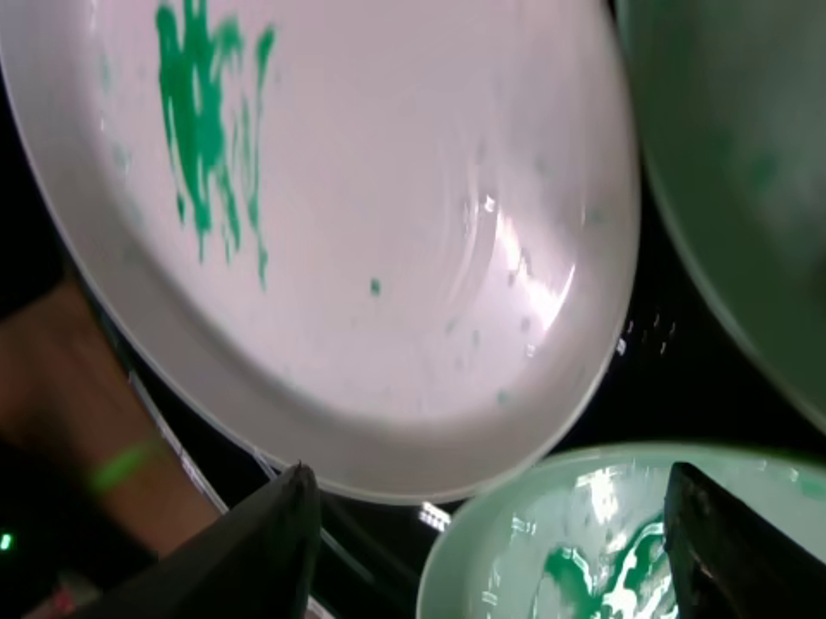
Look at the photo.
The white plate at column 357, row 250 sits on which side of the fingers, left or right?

left

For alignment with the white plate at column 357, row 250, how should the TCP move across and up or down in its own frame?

3.4 centimeters to the left / 2.3 centimeters up

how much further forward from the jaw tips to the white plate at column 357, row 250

7.0 centimeters

